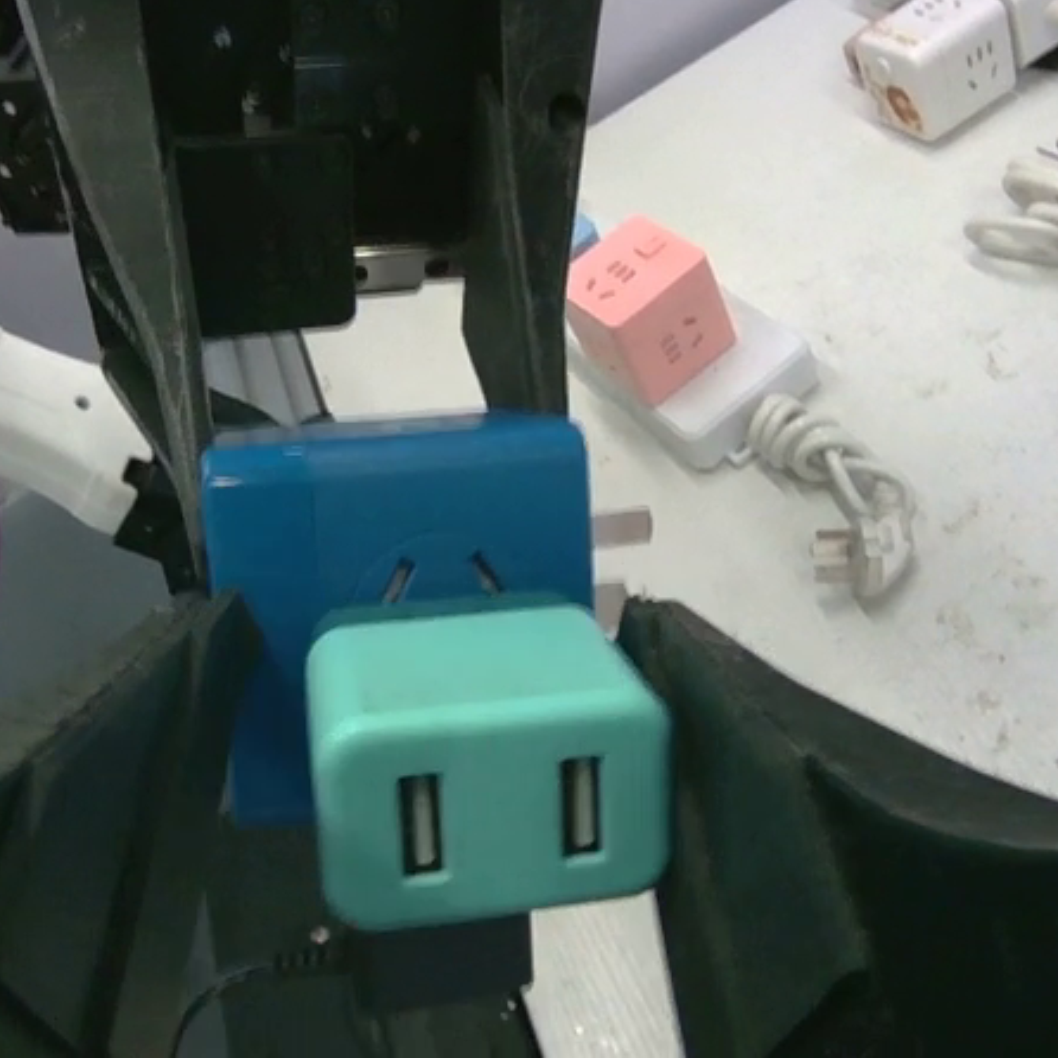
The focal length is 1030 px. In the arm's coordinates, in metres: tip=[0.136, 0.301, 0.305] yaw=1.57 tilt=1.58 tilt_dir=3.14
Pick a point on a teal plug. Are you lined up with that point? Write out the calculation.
Teal plug: pixel (485, 715)
Spot straight below the gripper: (432, 620)
Offset right in the picture ≈ 0.017 m
Offset up in the picture ≈ -0.029 m
Picture right, in the arm's axes = (cos(yaw), sin(yaw)) = (cos(1.57), sin(1.57)) = (0.001, 1.000)
Picture up, in the arm's axes = (-sin(yaw), cos(yaw)) = (-1.000, 0.001)
Move = offset right · picture right + offset up · picture up = 0.017 · (0.001, 1.000) + (-0.029) · (-1.000, 0.001) = (0.029, 0.017) m
Goal = tip + move = (0.136, 0.301) + (0.029, 0.017) = (0.165, 0.318) m
Length of the move = √(0.029² + 0.017²) = 0.034 m
Lined up (within 0.02 m)? 0.034 ≥ 0.02, so no
